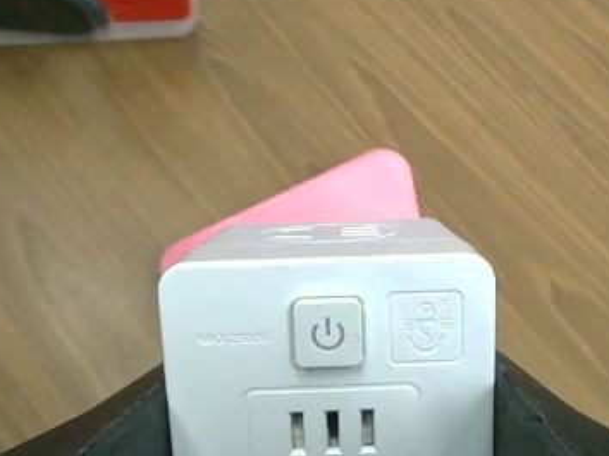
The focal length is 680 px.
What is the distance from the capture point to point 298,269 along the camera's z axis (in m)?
0.116

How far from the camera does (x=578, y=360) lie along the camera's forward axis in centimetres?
35.5

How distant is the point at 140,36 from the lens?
0.425 m

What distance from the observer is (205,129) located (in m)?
0.403

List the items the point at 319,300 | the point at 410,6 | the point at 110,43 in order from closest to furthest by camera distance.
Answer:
the point at 319,300
the point at 110,43
the point at 410,6

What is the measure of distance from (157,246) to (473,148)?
0.655 feet

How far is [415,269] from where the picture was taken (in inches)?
4.52

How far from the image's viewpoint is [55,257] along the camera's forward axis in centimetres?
35.3

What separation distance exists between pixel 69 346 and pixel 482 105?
28.6 centimetres

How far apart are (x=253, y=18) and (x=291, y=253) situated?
1.184ft

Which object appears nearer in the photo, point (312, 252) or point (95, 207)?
point (312, 252)

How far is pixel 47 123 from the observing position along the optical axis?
1.291 feet

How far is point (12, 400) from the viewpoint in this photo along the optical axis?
12.41 inches

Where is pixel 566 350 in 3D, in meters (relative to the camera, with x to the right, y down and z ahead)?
(0.143, 0.067, 0.358)

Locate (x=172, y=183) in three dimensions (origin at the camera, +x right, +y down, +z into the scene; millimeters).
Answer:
(-72, -24, 383)

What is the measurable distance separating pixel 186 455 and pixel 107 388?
0.217m

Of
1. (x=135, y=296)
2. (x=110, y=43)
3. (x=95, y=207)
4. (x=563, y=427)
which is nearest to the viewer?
(x=563, y=427)

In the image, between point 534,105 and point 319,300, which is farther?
point 534,105

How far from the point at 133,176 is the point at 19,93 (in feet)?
0.276

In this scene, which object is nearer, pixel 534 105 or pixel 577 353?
pixel 577 353

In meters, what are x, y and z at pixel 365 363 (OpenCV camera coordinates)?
(0.011, 0.024, 0.117)

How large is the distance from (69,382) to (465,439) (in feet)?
0.818

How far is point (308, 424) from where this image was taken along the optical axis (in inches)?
4.62
